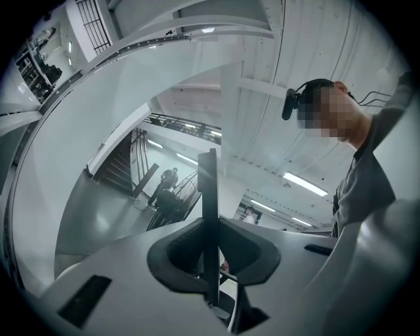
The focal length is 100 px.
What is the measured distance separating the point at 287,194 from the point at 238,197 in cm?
177.6

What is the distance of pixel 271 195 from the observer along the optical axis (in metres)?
3.536

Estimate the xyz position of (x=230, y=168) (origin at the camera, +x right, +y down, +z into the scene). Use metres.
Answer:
(0.737, -0.007, 3.414)

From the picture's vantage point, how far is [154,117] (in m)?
4.642

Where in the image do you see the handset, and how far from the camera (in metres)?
(208, 190), 0.106 metres

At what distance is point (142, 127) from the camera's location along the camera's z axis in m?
4.020

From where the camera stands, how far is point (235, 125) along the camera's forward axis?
1916 millimetres

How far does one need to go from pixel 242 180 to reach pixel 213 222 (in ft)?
12.614

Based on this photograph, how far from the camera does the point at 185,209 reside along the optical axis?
0.756 metres

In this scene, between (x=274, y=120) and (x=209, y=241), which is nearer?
(x=209, y=241)

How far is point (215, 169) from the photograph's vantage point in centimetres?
11.0

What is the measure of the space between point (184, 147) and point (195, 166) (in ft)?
3.068

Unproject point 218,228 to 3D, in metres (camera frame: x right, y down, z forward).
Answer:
(0.009, 0.065, 0.098)

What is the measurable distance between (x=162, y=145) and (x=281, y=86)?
4982 millimetres

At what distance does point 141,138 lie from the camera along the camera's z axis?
3932 mm

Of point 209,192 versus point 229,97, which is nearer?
point 209,192

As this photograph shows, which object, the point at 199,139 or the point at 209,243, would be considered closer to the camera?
the point at 209,243

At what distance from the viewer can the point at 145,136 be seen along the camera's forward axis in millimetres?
4255
